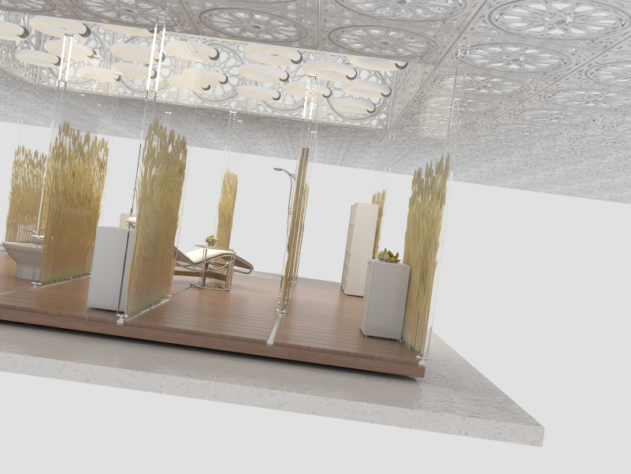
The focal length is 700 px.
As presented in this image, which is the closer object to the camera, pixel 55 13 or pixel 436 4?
pixel 436 4

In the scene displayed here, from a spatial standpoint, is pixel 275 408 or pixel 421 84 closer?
pixel 275 408

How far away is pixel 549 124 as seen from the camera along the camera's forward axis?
9.56 metres

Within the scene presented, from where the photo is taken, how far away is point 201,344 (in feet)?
18.6

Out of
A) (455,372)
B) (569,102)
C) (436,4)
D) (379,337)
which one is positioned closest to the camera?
(436,4)

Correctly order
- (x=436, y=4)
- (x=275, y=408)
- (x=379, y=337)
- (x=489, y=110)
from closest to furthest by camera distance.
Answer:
(x=275, y=408) < (x=436, y=4) < (x=379, y=337) < (x=489, y=110)

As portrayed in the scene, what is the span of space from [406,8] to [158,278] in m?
3.40

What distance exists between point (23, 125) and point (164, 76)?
23.1 feet

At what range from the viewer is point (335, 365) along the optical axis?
18.6 ft

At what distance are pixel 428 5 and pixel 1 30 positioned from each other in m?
6.68

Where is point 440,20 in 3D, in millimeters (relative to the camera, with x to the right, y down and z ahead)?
(1031, -1779, 5770)

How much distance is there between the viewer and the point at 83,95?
24.8ft

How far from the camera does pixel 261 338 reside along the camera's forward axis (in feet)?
19.0

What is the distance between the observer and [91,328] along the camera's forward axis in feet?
18.6

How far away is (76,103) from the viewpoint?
7365 millimetres

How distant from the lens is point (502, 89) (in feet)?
26.1

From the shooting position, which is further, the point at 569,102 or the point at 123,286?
the point at 569,102

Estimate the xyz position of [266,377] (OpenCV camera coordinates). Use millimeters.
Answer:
(-358, 1027, 5116)

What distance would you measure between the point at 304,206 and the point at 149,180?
20.3 feet

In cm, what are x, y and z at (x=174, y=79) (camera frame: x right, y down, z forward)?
(-128, -143, 632)

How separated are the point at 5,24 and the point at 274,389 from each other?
679 cm

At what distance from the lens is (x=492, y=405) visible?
17.1 ft

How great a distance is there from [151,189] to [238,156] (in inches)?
232
